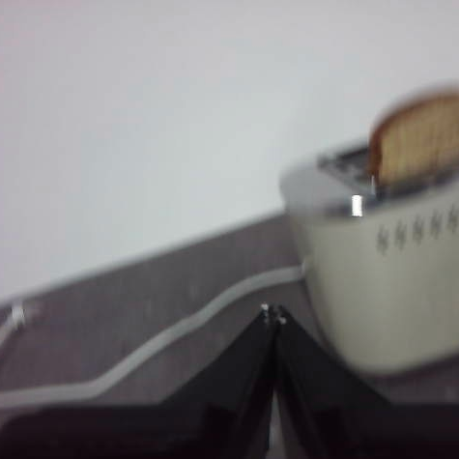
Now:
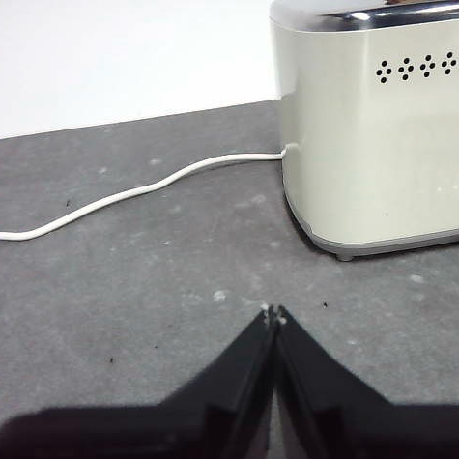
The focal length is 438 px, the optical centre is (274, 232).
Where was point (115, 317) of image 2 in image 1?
out of view
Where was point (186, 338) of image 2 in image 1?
out of view
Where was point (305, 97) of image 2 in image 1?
[322, 261]
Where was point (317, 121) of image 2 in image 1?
[335, 279]
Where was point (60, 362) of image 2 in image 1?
out of view
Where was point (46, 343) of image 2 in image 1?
out of view
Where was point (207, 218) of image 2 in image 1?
hidden
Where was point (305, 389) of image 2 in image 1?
on the gripper
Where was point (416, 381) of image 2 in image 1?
out of view
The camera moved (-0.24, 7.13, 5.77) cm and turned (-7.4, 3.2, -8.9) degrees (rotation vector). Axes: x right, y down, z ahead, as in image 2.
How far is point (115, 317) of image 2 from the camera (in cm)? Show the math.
Match in image 1: out of view, so can't triangulate
Depth ≈ 31.7 cm
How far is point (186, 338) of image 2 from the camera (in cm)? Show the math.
Match in image 1: out of view, so can't triangulate
Depth ≈ 29.3 cm
